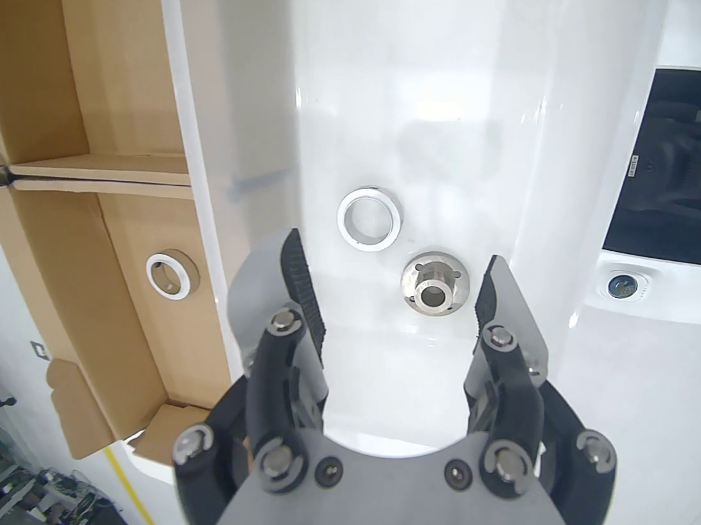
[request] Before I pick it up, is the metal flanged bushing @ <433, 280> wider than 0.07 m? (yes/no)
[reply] No
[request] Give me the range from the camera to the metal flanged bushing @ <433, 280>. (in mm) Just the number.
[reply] 225
